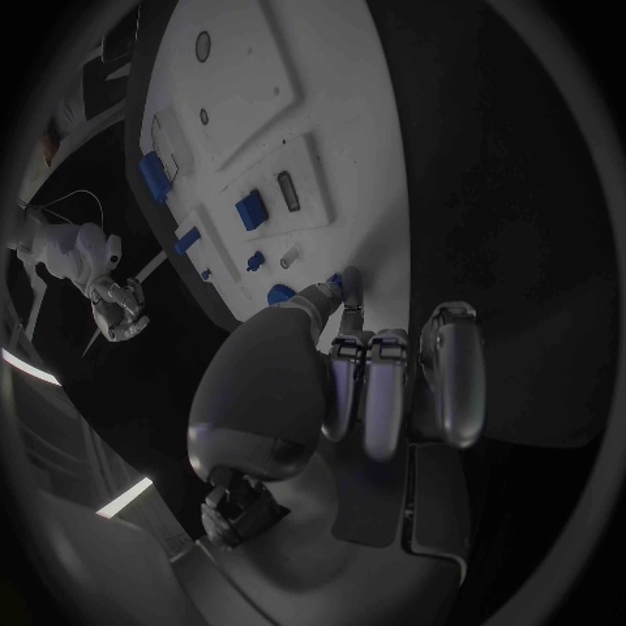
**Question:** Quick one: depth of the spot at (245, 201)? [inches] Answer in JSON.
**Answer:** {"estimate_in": 4.7}

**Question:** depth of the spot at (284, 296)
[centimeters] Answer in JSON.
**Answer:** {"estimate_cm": 19.9}

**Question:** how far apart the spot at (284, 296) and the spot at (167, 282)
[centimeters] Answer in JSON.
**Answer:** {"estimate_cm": 142.4}

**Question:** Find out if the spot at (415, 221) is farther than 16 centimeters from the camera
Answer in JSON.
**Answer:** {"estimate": false}

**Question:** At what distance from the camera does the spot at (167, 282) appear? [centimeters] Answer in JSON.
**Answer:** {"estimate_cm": 107.8}

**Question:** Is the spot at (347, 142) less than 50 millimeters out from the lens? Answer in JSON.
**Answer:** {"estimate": false}

